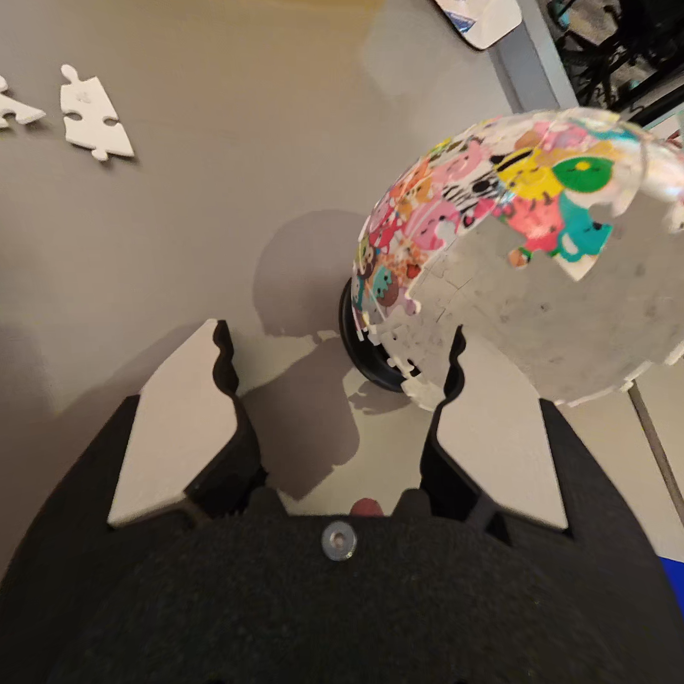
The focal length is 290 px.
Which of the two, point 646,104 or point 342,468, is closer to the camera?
point 342,468

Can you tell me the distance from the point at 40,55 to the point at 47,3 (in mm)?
31

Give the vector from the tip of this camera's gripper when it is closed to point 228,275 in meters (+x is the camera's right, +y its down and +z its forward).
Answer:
(-0.060, -0.025, 0.011)

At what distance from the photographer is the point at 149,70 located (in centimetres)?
15.5

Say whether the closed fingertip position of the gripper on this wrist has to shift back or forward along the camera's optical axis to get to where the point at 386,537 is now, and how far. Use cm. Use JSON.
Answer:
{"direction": "back", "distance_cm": 9.3}

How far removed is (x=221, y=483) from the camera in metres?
0.065

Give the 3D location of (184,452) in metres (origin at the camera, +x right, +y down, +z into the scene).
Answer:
(-0.037, 0.026, 0.067)

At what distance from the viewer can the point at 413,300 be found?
3.72 inches

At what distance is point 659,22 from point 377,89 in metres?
2.274

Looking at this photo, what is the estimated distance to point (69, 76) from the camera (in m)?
0.134

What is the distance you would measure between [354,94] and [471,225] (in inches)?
8.29

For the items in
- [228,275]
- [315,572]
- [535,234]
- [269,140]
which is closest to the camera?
[315,572]

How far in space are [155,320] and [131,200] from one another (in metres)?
0.061

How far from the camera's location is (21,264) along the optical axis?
0.386 feet

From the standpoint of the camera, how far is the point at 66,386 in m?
0.117

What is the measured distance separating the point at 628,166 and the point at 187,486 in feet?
0.426

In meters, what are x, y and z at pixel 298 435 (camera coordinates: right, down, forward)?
(-0.023, 0.050, 0.153)

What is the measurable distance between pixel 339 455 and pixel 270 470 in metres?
0.039

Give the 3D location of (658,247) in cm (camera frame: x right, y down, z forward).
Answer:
(8.2, -2.5, 7.4)

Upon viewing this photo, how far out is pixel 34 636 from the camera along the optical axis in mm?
42

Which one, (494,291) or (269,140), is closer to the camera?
(494,291)

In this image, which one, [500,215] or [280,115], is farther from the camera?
[280,115]

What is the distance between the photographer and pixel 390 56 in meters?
0.246

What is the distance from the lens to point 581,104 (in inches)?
77.13

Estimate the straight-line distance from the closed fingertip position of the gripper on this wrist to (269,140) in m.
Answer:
0.129

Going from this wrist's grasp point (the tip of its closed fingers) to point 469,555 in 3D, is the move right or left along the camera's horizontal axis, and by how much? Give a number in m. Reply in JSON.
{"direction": "right", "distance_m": 0.021}

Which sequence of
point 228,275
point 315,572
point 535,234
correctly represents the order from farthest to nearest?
1. point 228,275
2. point 535,234
3. point 315,572
